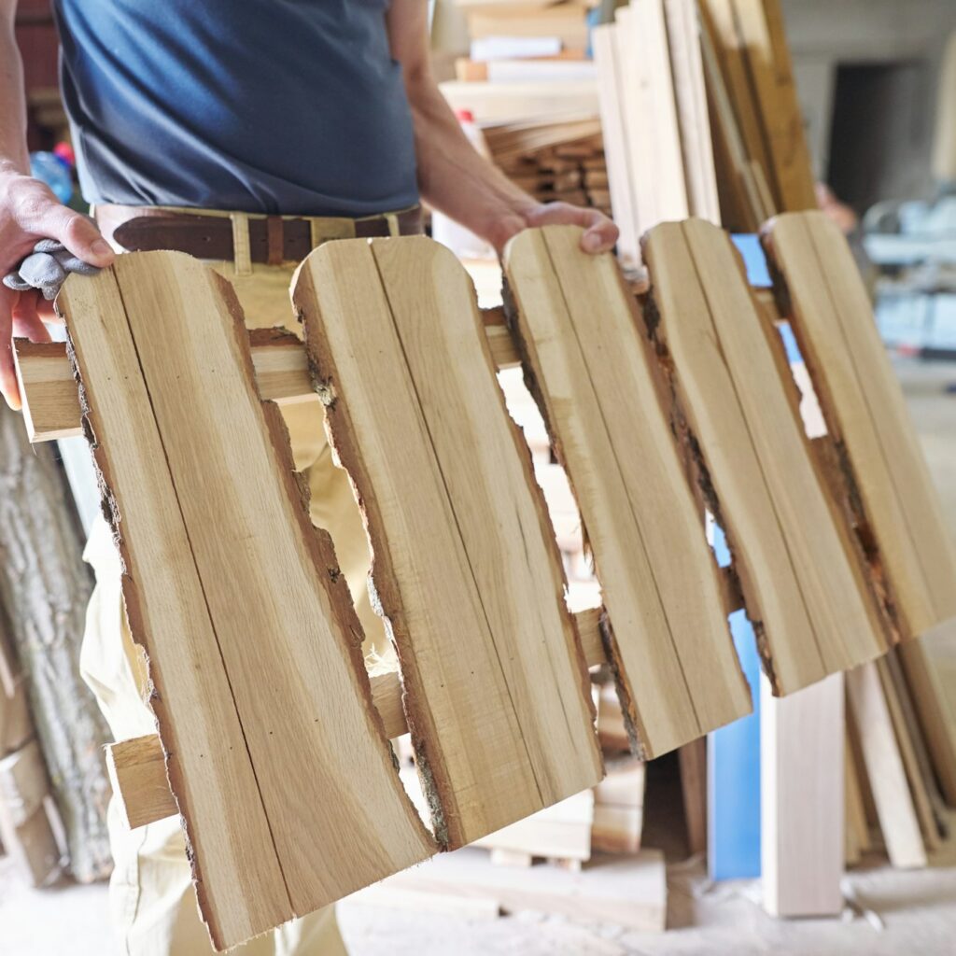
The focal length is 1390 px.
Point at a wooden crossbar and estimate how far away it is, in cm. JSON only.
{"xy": [267, 362], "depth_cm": 131.0}
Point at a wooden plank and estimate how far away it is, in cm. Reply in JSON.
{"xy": [233, 606], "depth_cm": 123.5}
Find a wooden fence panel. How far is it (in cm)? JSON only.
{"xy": [451, 534], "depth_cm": 132.6}
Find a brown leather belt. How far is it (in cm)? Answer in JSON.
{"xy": [262, 231], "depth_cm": 155.2}
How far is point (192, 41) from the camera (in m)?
1.503
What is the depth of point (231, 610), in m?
1.234
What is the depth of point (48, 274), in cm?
123.2
